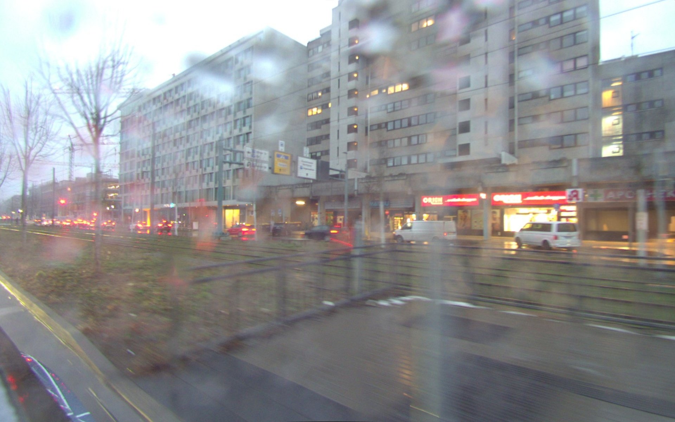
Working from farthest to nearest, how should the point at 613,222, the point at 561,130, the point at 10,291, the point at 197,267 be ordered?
the point at 561,130
the point at 613,222
the point at 197,267
the point at 10,291

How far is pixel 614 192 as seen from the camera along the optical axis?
2715cm

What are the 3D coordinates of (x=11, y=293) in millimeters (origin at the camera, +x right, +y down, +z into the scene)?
(-6225, 1573, 6810)

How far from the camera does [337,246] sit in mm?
20311

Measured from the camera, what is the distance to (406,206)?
39.0 meters

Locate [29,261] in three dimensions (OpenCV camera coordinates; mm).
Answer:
(-9851, 1618, 11424)

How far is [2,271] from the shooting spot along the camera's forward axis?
30.1ft

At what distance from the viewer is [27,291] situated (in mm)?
6574

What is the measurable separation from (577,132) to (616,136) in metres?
8.51

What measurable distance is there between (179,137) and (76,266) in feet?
233

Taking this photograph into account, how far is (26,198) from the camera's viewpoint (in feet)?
48.7

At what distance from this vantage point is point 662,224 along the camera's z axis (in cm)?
967

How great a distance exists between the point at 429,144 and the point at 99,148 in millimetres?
45993

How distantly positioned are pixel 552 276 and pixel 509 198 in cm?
2457

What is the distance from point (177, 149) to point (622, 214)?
75126 mm

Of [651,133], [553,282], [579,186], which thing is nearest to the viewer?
[553,282]

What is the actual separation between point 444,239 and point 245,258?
18903mm

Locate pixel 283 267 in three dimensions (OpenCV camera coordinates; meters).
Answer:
(-1.48, 1.72, 10.74)

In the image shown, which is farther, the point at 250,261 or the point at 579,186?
the point at 579,186

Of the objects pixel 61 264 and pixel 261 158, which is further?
pixel 261 158

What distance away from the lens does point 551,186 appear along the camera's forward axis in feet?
114

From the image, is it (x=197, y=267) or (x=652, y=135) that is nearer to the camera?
(x=197, y=267)

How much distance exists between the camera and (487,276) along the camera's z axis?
944cm
